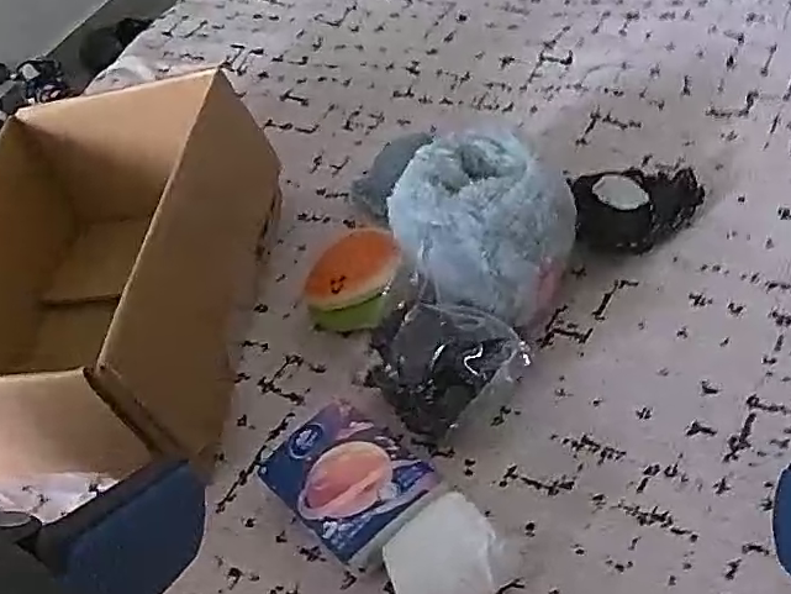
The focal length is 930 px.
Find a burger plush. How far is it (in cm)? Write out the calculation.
Pixel: (353, 277)
Endpoints: (330, 331), (371, 225)
Apparent size = sqrt((371 - 330)^2 + (331 - 225)^2) = 114 px
Actual size: about 5.4 cm
Depth = focal length * actual size / apparent size = 930 * 5.4 / 114 = 44.1 cm
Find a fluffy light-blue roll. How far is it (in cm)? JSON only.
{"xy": [483, 214], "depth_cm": 38.3}
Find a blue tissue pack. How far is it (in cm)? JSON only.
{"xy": [346, 484], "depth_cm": 34.7}
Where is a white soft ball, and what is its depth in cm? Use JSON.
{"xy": [447, 561], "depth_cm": 30.7}
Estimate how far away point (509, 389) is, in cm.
35.9
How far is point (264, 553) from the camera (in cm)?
36.0
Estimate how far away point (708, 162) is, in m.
0.455
